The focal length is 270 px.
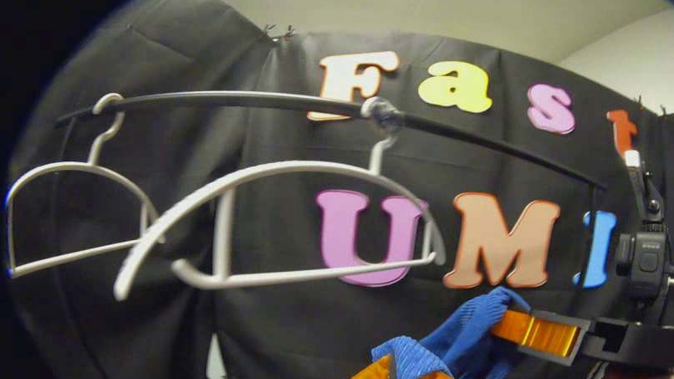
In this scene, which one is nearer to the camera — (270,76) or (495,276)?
(495,276)

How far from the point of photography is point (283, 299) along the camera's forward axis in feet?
2.508

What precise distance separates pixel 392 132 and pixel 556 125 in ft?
2.374

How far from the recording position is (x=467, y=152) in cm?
67.3

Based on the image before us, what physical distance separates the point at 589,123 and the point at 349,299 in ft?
3.402

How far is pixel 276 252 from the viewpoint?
2.630 feet

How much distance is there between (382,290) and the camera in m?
0.676

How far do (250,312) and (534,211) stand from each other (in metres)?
0.959

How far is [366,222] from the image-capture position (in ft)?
2.425

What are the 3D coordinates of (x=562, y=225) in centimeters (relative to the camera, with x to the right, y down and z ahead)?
(64.2, 9.0, 56.4)

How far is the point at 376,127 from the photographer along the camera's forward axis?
0.254 metres

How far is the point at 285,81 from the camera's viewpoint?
902 millimetres

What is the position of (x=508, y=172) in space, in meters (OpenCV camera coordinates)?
(0.462, -0.071, 0.629)

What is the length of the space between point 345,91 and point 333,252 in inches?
22.41

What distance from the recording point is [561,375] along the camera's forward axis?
1.338 ft

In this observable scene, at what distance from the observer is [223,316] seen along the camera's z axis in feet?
2.666

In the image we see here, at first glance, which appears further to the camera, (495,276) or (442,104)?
(442,104)

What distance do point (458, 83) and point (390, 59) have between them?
0.242m

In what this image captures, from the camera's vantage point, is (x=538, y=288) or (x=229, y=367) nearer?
(x=538, y=288)

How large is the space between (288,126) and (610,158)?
1084 mm

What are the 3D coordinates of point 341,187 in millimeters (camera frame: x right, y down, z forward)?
(13, -6, 771)
